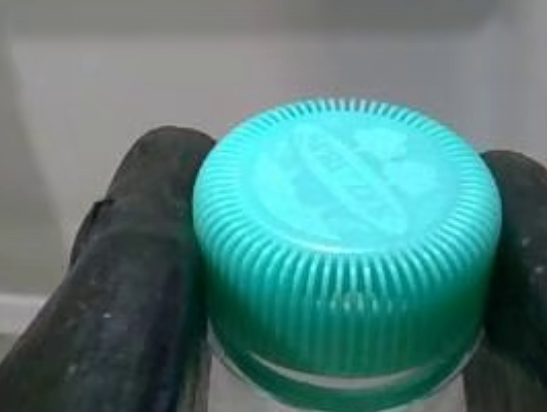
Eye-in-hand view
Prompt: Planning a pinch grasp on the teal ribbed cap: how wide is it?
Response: 27 mm

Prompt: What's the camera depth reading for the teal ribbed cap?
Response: 76 mm

